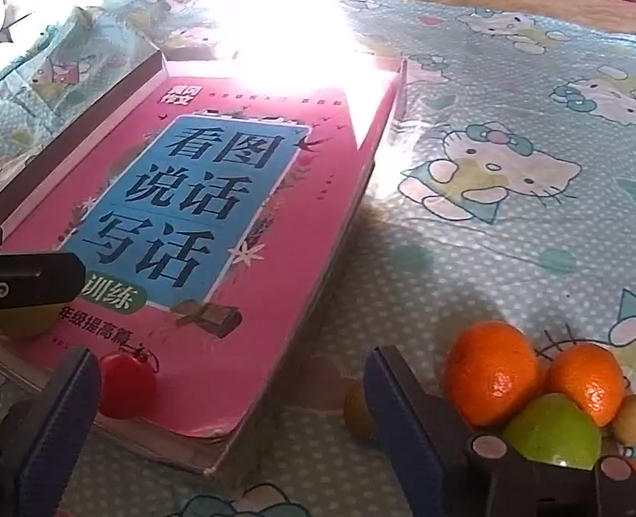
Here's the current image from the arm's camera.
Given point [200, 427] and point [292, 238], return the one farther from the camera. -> Point [292, 238] is further away.
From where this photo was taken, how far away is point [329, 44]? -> I'd say 16.7 in.
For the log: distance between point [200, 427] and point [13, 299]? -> approx 3.6 in
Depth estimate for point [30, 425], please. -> It's roughly 3.0 in from the lens.
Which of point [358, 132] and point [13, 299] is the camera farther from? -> point [358, 132]
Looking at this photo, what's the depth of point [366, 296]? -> Approximately 9.0 in.
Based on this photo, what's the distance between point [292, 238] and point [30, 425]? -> It comes to 7.2 in.
